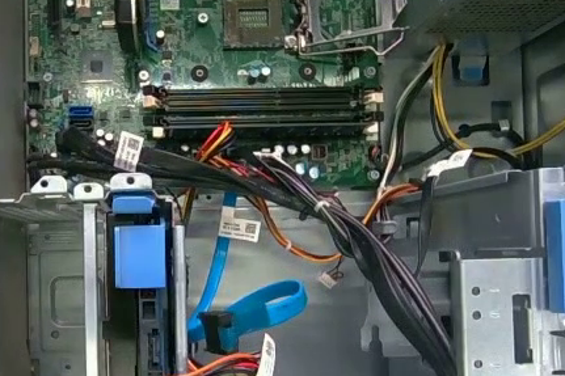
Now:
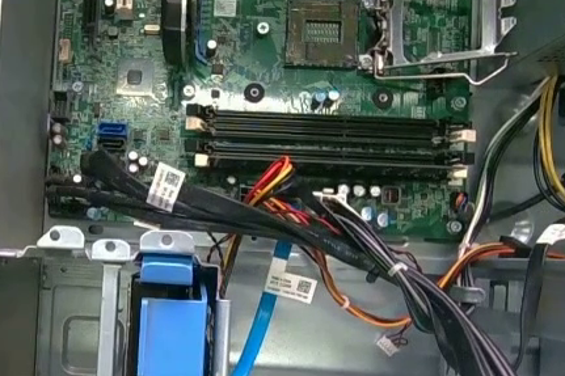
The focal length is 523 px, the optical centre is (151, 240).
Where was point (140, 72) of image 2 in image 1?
[101, 62]
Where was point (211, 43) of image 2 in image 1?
[160, 33]
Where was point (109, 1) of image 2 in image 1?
[70, 2]
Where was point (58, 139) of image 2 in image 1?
[34, 123]
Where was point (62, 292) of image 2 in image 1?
[47, 257]
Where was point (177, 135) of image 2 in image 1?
[136, 113]
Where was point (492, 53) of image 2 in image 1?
[390, 28]
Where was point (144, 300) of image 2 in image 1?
[116, 228]
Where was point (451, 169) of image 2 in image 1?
[365, 125]
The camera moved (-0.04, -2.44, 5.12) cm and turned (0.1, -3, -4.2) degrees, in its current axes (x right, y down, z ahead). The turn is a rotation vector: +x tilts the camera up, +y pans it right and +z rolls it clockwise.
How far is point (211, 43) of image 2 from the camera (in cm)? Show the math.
In image 1: (160, 33)
Lens distortion: small
Without the rotation = (160, 33) rotated by (-0.1, 3, 4.2) degrees = (203, 36)
Shift in x = 203 - 211 = -8 px, too small to triangulate
Depth ≈ 30.3 cm
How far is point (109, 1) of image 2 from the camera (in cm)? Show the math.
In image 1: (70, 2)
Lens distortion: small
Without the rotation = (70, 2) rotated by (-0.1, 3, 4.2) degrees = (115, 0)
Shift in x = 115 - 109 = 6 px, too small to triangulate
Depth ≈ 30.3 cm
